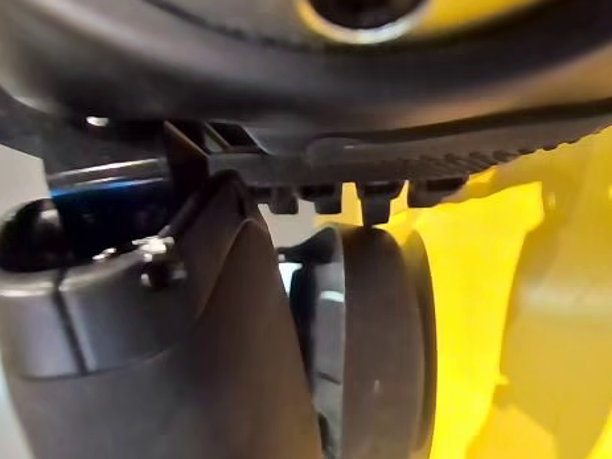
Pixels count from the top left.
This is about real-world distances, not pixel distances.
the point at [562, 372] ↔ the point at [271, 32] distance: 12.1 centimeters
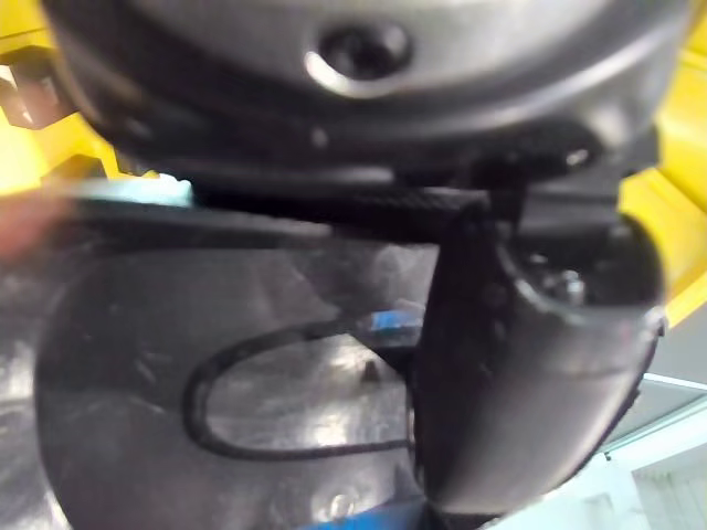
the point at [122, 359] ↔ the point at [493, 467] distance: 9.6 centimeters
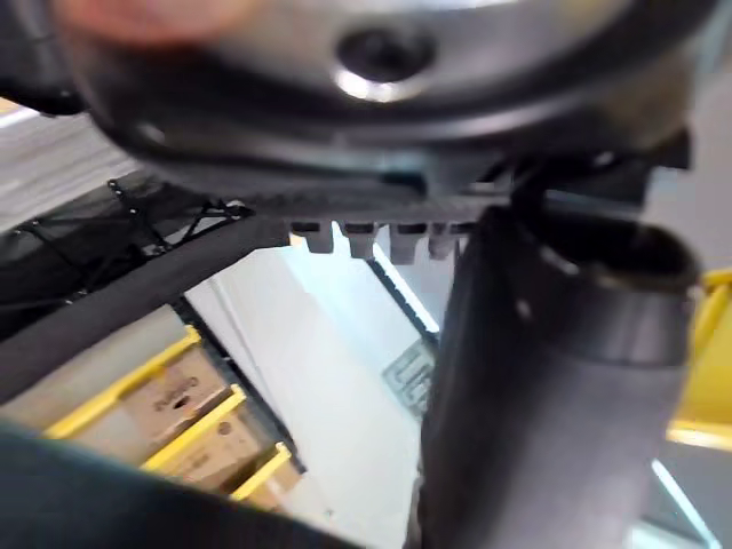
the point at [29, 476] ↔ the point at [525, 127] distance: 15.4 centimeters
